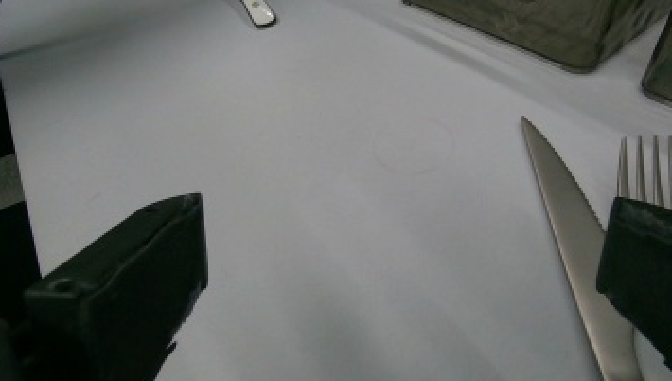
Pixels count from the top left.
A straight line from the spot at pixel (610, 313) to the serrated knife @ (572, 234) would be 32 mm long.
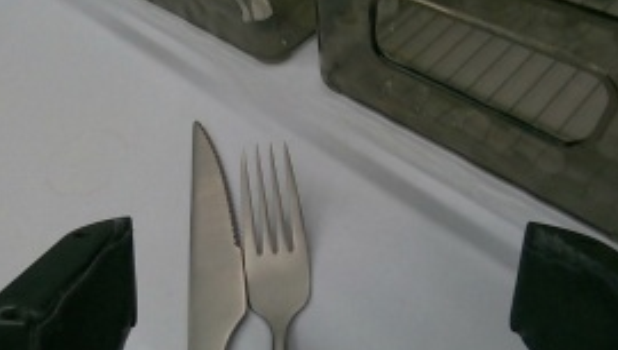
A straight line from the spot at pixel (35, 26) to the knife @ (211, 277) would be 216 mm long.
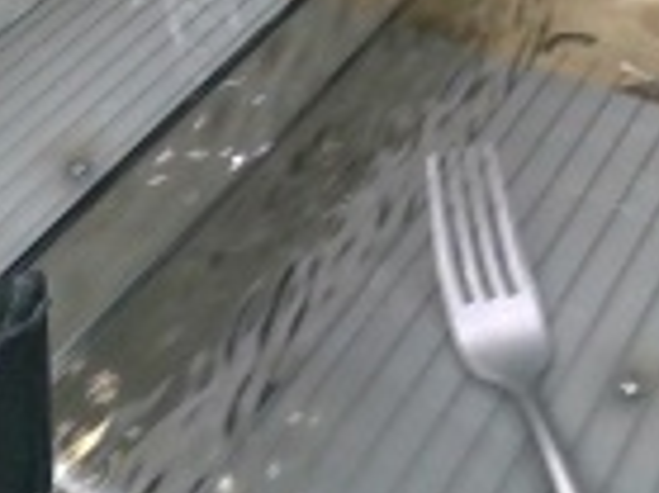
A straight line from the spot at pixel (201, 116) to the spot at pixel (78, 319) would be 51 mm long.
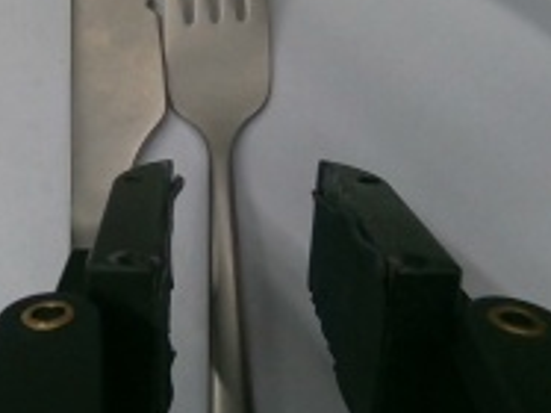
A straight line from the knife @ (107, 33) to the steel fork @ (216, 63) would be 26 mm long.
